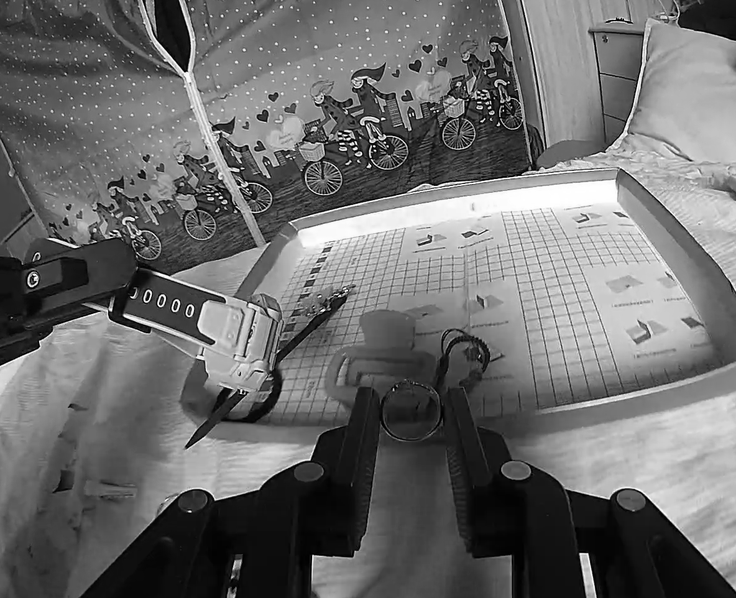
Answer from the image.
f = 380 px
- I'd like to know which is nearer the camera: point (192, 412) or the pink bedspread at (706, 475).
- The pink bedspread at (706, 475).
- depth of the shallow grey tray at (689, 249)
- 19.2 cm from the camera.
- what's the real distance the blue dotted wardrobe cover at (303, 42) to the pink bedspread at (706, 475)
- I get 94.1 cm.
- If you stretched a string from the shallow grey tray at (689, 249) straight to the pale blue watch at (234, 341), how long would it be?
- Approximately 28.6 cm.
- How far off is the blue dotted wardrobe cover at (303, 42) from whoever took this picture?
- The blue dotted wardrobe cover at (303, 42) sits about 71.0 cm away.
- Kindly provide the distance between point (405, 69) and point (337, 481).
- About 89.5 cm apart.
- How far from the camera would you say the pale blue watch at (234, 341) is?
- It's roughly 17.2 cm from the lens.
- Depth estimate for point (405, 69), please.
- It's roughly 76.4 cm from the lens.
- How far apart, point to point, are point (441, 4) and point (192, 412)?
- I get 91.4 cm.
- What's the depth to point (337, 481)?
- About 7.8 cm.
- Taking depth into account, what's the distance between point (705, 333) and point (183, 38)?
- It's about 108.9 cm.
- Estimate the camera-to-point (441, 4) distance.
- 67.4 cm.
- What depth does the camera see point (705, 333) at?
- The camera is 16.6 cm from point (705, 333).
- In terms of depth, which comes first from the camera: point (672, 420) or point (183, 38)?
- Point (672, 420), I think.
